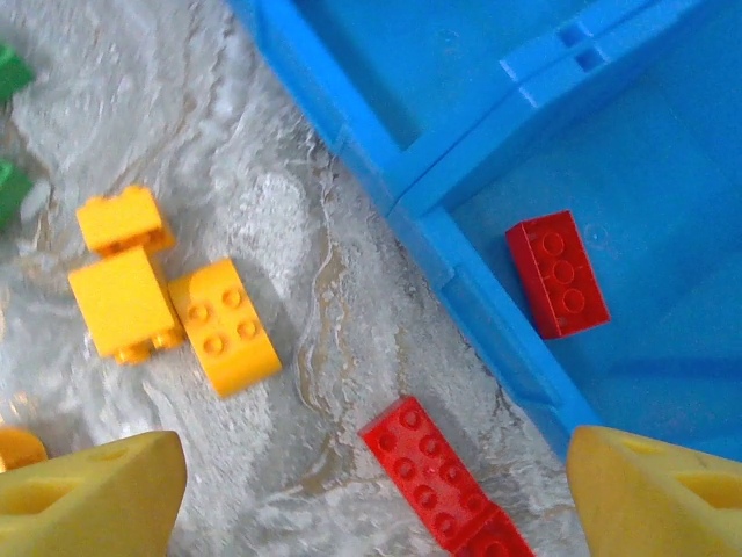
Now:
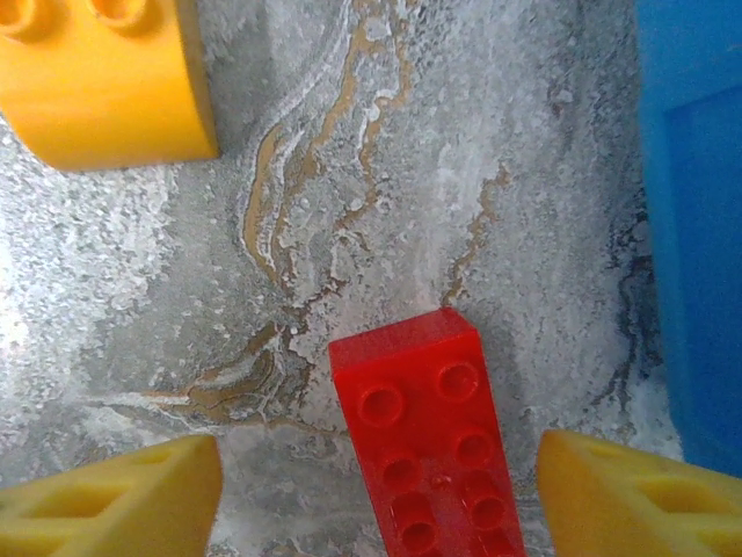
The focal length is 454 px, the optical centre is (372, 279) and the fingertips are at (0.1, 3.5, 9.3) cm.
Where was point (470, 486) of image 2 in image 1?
[443, 469]
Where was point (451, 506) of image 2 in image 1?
[440, 482]
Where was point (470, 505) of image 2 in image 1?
[446, 476]
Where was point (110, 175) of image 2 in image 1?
[241, 394]
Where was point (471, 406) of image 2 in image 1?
[425, 430]
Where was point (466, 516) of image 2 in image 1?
[449, 485]
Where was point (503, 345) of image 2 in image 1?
[436, 402]
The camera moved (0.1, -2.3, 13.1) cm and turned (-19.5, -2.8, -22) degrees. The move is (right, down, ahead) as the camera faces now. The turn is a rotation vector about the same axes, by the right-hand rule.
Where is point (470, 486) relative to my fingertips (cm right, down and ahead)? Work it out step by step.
Same point in image 1: (443, 469)
Lens distortion: small
Corrected for the turn = (443, 469) rotated by (19.5, 2.8, 22) degrees = (416, 324)
Shift in y = 324 − 486 = -162 px
Pixels from centre = 324 − 279 = 45 px
Depth = (focal length × move down − pixels from centre × move ahead) ÷ shift = (454 × (-2.3) − 45 × 13.1) ÷ (-162) = (-1044.2 − 589.5) ÷ (-162) = -1633.7 ÷ (-162) = 10.1 cm
Right of the camera = (x − centre x) × depth ÷ focal length = (470 − 372) × 10.1 ÷ 454 = 2.2 cm
Down from the camera = (y − centre y) × depth ÷ focal length = (486 − 279) × 10.1 ÷ 454 = 4.6 cm
From the fingertips = (right, down, depth) − fingertips = (2.2, 4.6, 10.1) − (0.1, 3.5, 9.3) = (2.1, 1.1, 0.8) cm
Between the fingers? maybe
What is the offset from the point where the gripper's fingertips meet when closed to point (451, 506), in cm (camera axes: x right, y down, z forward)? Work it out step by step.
Same point in image 1: (440, 482)
Lens distortion: small
Corrected for the turn = (440, 482) rotated by (19.5, 2.8, 22) degrees = (409, 333)
Shift in y = 333 − 506 = -173 px
Pixels from centre = 333 − 279 = 54 px
Depth = (focal length × move down − pixels from centre × move ahead) ÷ shift = (454 × (-2.3) − 54 × 13.1) ÷ (-173) = (-1044.2 − 707.4) ÷ (-173) = -1751.6 ÷ (-173) = 10.1 cm
Right of the camera = (x − centre x) × depth ÷ focal length = (451 − 372) × 10.1 ÷ 454 = 1.8 cm
Down from the camera = (y − centre y) × depth ÷ focal length = (506 − 279) × 10.1 ÷ 454 = 5.0 cm
From the fingertips = (right, down, depth) − fingertips = (1.8, 5.0, 10.1) − (0.1, 3.5, 9.3) = (1.7, 1.5, 0.8) cm
Between the fingers? maybe
